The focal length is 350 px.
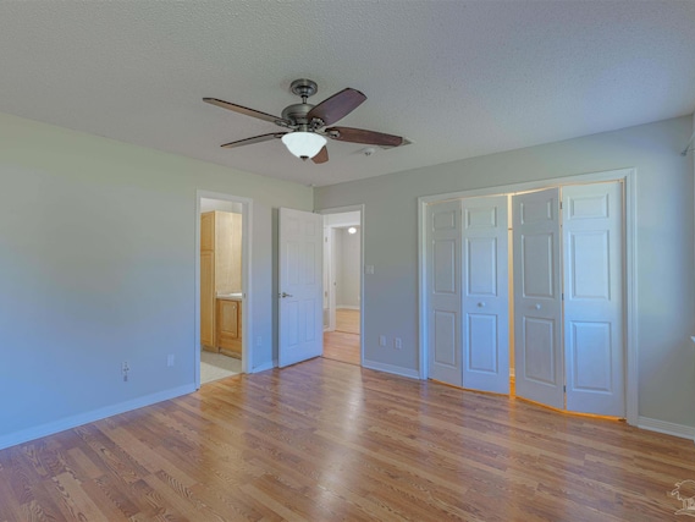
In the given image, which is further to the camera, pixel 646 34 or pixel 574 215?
pixel 574 215

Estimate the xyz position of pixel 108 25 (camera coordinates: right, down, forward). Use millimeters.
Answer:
(-1111, -1094, 1621)

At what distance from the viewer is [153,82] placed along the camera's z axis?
2122 millimetres

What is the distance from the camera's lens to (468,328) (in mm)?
3708

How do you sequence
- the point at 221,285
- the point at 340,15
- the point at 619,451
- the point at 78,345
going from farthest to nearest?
1. the point at 221,285
2. the point at 78,345
3. the point at 619,451
4. the point at 340,15

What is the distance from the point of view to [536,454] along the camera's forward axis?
2.42 meters

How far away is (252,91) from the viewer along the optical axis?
7.22 ft

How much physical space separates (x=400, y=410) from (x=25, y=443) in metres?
2.95

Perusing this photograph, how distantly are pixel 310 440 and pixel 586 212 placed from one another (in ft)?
9.74

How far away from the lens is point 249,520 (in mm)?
1822

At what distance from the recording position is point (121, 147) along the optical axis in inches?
125

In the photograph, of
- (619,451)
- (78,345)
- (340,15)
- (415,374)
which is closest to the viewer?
(340,15)

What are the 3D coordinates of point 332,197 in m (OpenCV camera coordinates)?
(-0.20, -0.89, 4.89)

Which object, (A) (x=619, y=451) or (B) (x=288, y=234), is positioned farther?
(B) (x=288, y=234)

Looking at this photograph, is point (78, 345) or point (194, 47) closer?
point (194, 47)

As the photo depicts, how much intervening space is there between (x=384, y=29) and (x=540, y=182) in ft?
7.64

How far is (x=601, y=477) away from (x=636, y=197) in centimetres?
211

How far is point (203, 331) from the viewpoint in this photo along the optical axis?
209 inches

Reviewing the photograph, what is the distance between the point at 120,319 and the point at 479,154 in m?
3.81

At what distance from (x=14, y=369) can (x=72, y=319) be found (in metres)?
0.48

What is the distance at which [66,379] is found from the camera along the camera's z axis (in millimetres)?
2860

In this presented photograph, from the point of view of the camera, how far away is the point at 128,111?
2540mm

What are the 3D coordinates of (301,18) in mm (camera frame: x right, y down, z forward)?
(-210, -1095, 1577)
